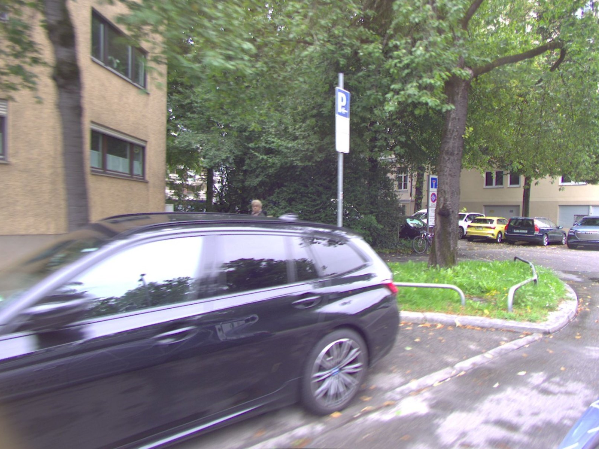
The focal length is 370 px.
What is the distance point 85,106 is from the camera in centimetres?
455

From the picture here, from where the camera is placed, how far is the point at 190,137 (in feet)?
46.4

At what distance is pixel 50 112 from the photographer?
27.0 feet

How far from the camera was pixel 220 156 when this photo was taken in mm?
13687

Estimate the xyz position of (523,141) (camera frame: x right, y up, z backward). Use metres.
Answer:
(7.79, 2.79, -12.77)

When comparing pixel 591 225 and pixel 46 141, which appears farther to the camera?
pixel 591 225

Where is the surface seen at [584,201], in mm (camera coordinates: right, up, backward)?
(19884, 1586, -25637)

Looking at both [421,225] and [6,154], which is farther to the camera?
[421,225]

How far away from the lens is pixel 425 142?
18.0 metres

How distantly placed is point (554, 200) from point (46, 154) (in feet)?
101

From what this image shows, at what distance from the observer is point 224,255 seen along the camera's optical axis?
3.70 meters

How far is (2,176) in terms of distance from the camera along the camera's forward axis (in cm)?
778

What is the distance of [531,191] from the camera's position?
23211 millimetres

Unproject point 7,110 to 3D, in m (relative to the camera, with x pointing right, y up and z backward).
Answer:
(-6.08, 2.29, -7.80)

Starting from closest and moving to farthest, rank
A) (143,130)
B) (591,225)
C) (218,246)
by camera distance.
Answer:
(218,246) → (143,130) → (591,225)

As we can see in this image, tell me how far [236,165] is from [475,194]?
24.8 m

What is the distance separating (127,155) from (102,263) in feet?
29.8

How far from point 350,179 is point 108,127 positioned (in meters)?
7.83

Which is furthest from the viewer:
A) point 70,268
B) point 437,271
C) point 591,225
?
point 591,225

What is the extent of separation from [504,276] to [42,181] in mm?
9678

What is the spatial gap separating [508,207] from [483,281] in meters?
26.9

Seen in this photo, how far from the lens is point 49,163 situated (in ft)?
27.1

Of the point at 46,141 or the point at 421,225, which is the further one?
the point at 421,225
